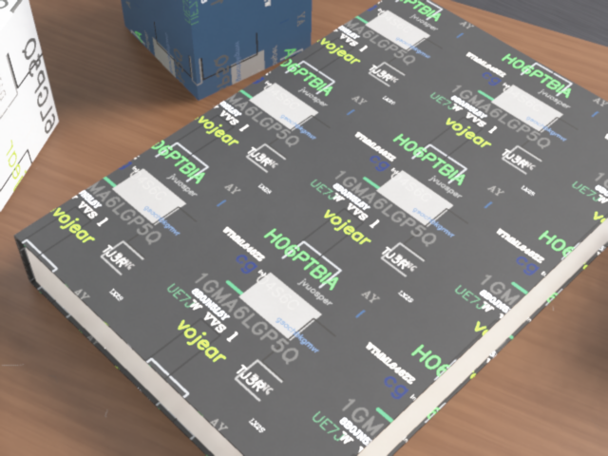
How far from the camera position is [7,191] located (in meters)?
0.429

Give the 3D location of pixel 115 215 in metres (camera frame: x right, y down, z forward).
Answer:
(-0.076, -0.005, 0.386)

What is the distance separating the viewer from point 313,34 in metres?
0.511

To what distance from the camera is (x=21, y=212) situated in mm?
428

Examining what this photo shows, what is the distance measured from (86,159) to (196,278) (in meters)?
0.116

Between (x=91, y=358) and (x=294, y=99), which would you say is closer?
(x=91, y=358)

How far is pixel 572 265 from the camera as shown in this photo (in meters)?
0.398

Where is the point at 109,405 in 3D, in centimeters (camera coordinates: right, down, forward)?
(-7.4, 6.8, 36.6)

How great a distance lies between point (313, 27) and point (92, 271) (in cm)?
21.1

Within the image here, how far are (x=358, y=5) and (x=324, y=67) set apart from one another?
9.7 centimetres

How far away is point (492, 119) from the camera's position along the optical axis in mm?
425

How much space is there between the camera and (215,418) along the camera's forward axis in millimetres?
328

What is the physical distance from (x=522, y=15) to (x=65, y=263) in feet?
0.967

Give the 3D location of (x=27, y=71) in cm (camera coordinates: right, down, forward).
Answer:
(-12.2, -6.9, 42.3)

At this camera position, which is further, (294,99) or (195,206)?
(294,99)

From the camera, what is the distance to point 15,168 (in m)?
0.432

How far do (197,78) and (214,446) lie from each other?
193mm

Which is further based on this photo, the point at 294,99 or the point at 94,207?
the point at 294,99

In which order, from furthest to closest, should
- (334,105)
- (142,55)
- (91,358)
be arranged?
(142,55) → (334,105) → (91,358)

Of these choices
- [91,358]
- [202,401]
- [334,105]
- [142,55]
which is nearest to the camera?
[202,401]

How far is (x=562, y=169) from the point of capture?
0.406 meters

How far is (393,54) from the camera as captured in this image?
1.485 feet

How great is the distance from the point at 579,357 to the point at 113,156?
227 millimetres
